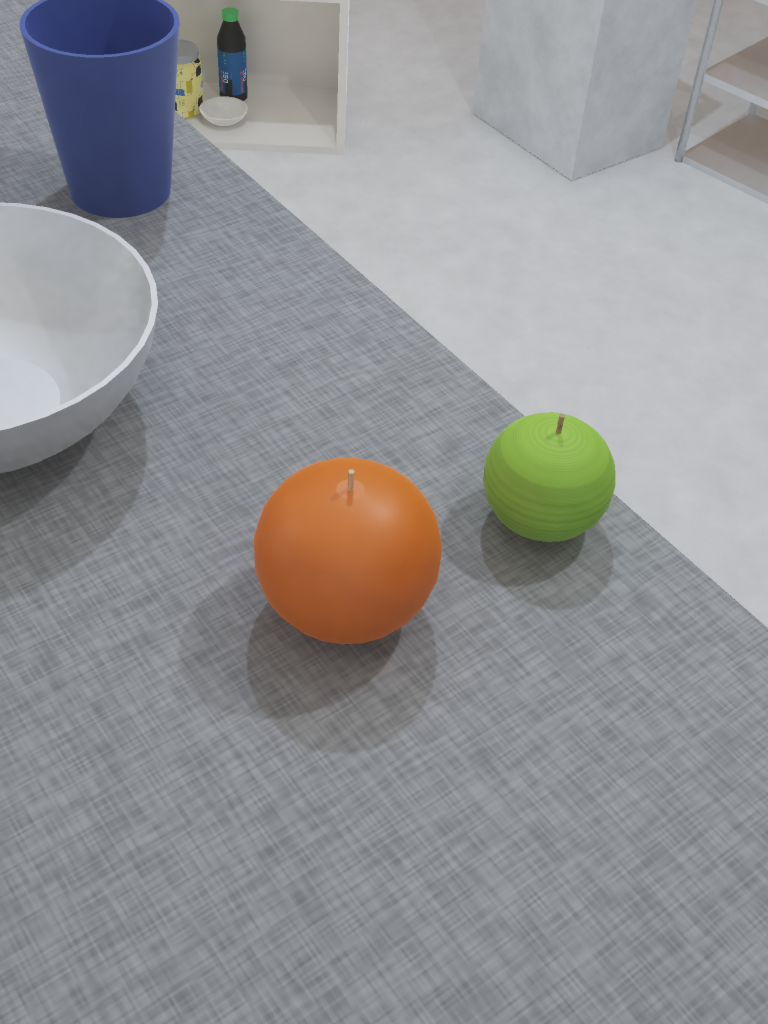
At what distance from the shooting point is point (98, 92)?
2.224ft

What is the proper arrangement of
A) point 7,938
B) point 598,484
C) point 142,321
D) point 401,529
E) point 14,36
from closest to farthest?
point 7,938 < point 401,529 < point 598,484 < point 142,321 < point 14,36

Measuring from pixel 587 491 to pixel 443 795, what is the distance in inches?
6.04

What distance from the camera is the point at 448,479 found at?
0.604 m

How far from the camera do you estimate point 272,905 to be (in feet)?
1.456

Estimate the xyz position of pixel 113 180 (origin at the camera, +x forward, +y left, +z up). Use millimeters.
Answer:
(727, 164, 201)

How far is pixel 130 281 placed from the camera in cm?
62.1

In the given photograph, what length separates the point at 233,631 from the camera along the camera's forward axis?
1.741 ft

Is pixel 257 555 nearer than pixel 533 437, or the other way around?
pixel 257 555

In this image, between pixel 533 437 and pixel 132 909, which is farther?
pixel 533 437

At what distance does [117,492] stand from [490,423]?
0.197 m

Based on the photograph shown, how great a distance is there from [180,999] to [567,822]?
16.1cm

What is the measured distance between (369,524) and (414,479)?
125 mm

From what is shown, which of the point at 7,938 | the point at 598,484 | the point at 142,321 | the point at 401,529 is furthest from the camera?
the point at 142,321

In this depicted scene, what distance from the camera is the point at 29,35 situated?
674 millimetres

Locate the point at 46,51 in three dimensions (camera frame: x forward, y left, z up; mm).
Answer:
(664, 187, 256)

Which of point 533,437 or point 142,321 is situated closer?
point 533,437

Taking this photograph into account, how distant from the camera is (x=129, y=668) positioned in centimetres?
51.4

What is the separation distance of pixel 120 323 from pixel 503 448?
21.9 centimetres

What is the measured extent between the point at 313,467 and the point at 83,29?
38.6cm

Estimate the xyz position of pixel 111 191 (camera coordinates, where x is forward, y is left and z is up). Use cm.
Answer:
(73.3, 16.7, 19.6)

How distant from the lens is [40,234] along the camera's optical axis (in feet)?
2.113

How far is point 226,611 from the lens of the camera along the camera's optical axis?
0.538 m
